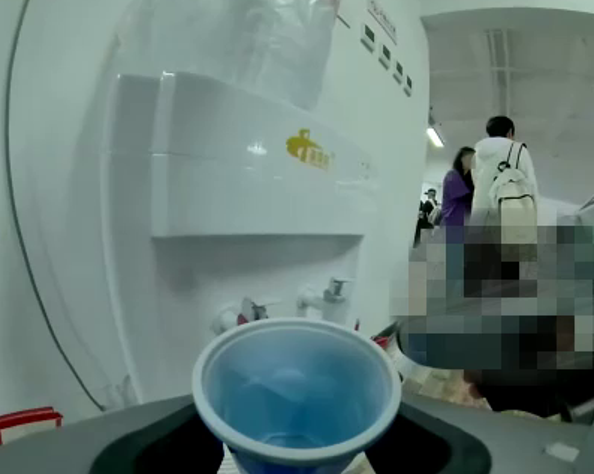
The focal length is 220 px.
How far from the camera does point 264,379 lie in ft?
0.328

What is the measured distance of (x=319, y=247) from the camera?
0.277 metres

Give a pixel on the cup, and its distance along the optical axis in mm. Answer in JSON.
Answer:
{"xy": [297, 407], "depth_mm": 103}

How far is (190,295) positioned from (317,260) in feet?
0.528

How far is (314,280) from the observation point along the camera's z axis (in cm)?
28.3

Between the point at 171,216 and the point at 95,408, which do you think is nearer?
the point at 171,216

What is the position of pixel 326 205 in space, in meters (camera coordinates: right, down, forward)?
(0.029, -0.031, 0.221)

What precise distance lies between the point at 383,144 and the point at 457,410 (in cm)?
97.7

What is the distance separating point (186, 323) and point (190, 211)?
0.099 m

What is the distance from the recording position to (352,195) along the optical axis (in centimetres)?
25.0

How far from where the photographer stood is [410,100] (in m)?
1.041

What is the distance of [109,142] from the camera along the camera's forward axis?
9.7 cm

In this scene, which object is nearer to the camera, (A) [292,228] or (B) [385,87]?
(A) [292,228]

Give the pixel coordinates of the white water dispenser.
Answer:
(243,160)

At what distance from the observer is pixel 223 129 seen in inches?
5.47

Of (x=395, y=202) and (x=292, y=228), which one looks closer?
(x=292, y=228)

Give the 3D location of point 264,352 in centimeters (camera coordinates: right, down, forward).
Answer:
(-1.6, 5.7, 10.1)

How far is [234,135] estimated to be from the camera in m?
0.144

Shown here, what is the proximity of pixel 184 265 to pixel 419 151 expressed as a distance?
4.558ft
